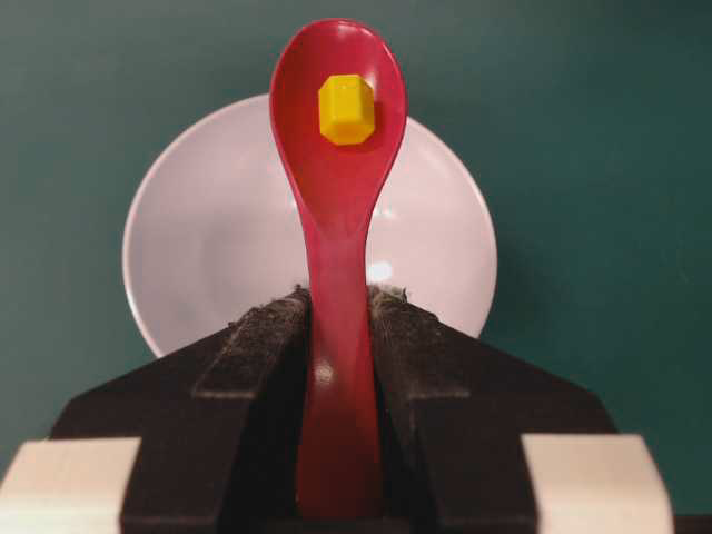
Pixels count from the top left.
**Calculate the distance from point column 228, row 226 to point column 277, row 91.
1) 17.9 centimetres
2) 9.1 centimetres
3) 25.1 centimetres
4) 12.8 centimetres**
1)

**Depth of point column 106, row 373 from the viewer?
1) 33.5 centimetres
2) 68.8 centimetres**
1)

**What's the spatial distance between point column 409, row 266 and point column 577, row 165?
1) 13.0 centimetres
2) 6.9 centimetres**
1)

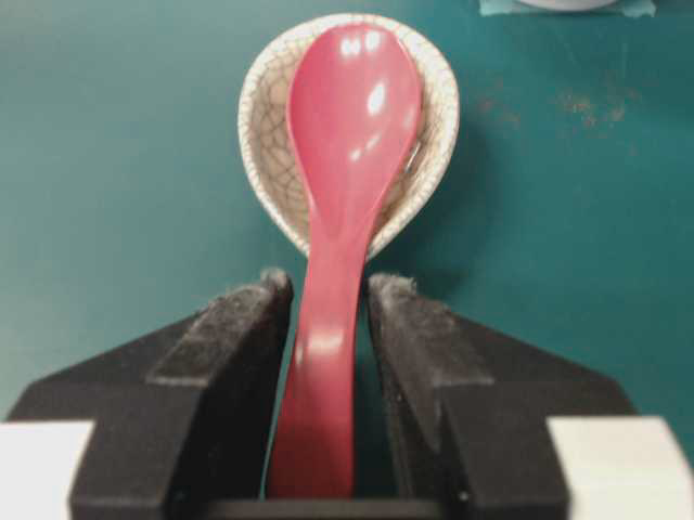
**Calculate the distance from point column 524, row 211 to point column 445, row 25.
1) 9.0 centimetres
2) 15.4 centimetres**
1)

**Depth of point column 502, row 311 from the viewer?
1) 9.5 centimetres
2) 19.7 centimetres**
2)

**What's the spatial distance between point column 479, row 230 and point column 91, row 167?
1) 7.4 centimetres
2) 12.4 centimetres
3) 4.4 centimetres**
2)

